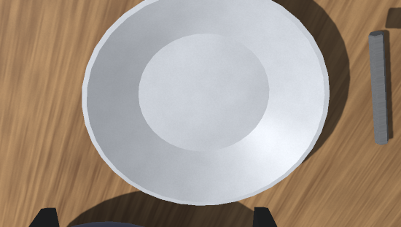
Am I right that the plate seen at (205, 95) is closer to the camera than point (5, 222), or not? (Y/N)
Y
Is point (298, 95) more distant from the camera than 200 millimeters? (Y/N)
Y
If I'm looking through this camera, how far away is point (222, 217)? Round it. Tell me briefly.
Along the camera's viewing axis, point (222, 217) is 36 centimeters out.
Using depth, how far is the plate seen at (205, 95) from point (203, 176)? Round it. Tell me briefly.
The distance from the plate seen at (205, 95) to point (203, 176) is 6 centimeters.
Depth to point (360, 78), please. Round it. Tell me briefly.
The estimated depth of point (360, 78) from the camera is 31 centimeters.
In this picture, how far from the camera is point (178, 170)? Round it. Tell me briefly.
Point (178, 170) appears at a camera distance of 32 centimeters.
